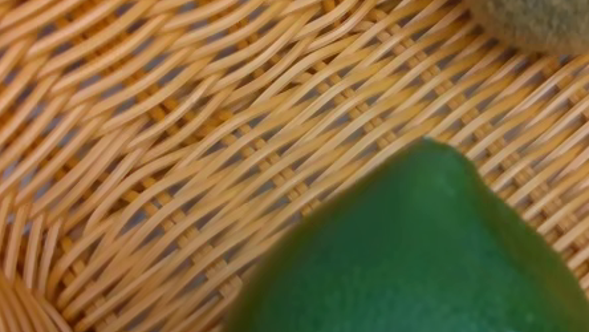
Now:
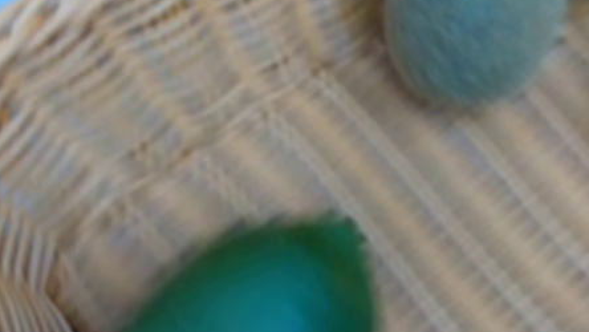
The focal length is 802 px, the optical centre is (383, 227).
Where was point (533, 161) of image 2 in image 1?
out of view
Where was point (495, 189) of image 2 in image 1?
out of view
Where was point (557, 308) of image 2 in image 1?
out of view
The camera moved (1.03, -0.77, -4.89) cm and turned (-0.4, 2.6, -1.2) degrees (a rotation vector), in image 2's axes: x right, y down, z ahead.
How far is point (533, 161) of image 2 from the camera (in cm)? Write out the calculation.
In image 1: out of view, so can't triangulate
Depth ≈ 26.7 cm
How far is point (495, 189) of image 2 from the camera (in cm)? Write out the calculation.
In image 1: out of view, so can't triangulate
Depth ≈ 26.1 cm
